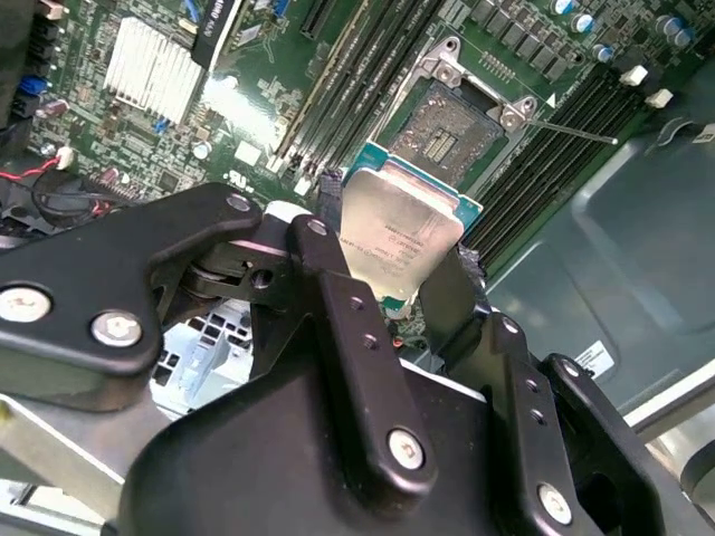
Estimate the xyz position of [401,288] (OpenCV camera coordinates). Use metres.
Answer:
(0.017, 0.008, 0.160)

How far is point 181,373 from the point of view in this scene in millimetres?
297

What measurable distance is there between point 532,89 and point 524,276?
11.3cm

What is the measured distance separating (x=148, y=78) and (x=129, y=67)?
0.036 feet

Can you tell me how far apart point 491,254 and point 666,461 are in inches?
8.46

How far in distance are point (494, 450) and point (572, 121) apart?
0.759ft

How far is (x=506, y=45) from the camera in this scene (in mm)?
232

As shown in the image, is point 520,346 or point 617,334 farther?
point 617,334

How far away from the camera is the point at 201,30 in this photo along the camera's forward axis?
175 millimetres

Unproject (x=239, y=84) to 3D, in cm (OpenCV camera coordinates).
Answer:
(-6.6, -10.3, 25.1)

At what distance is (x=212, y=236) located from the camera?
0.299 feet

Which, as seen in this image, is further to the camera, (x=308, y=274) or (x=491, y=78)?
(x=491, y=78)

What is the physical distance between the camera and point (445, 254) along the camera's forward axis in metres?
0.15

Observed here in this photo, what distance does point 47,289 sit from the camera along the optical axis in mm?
61

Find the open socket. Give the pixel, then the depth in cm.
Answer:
(453,128), 25.8 cm

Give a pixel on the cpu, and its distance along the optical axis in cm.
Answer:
(400,238), 14.8 cm

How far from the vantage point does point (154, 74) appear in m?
0.24

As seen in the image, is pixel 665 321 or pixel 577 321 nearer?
pixel 665 321

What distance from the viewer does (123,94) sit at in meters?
0.25
